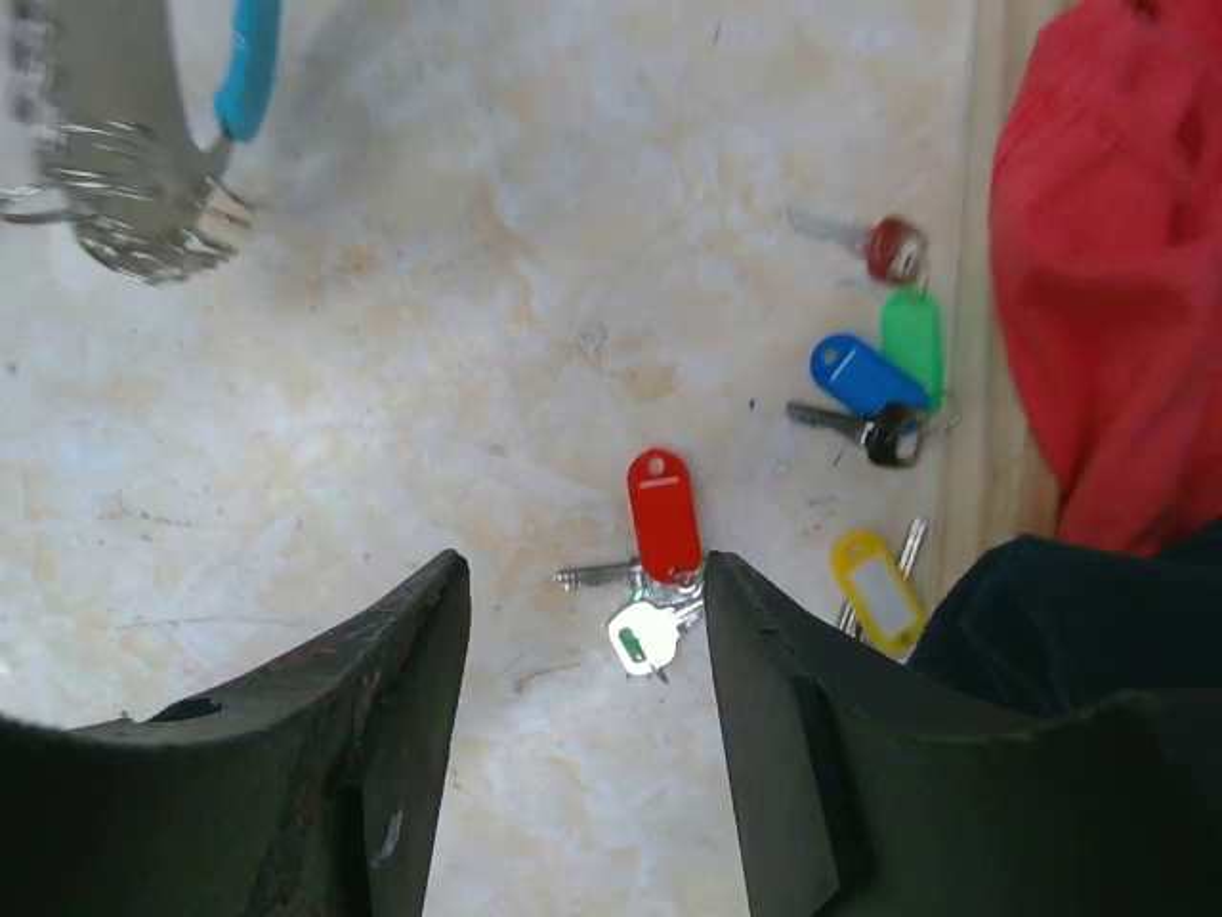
A guess about which side of the blue tag located at (850,371) the red tag located at (659,482) is on turned out incorrect. Which side was guessed, right or left?
Answer:
Right.
Held up as a printed transparency and seen from its printed side, which side of the red tag located at (659,482) would the blue tag located at (850,371) be on, left or right?
Answer:
Right.
